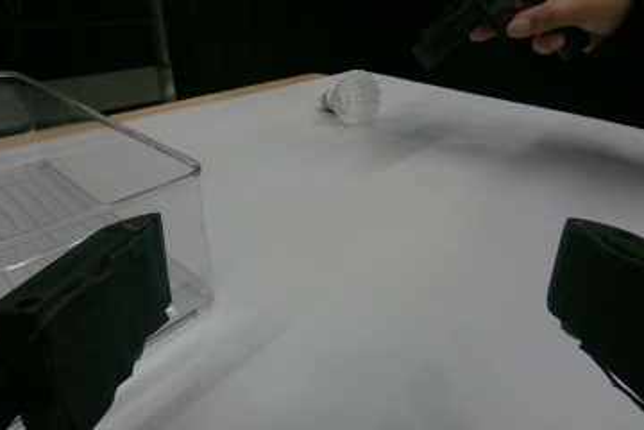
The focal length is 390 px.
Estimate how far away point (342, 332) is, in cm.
19.7
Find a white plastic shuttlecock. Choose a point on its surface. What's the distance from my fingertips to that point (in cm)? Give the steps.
Where the fingertips would meet: pixel (355, 241), depth ≈ 11.4 cm
White plastic shuttlecock: pixel (351, 99), depth ≈ 46.9 cm
Forward = object depth - fingertip depth = 46.9 - 11.4 = 35.5 cm
Right of the fingertips ≈ 2.6 cm
Down from the fingertips ≈ -14.7 cm
Straight-line distance = √(forward² + right² + down²) = √(35.5² + 2.6² + (-14.7)²) = 38.5 cm
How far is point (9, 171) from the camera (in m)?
0.319
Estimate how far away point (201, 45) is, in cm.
139.0
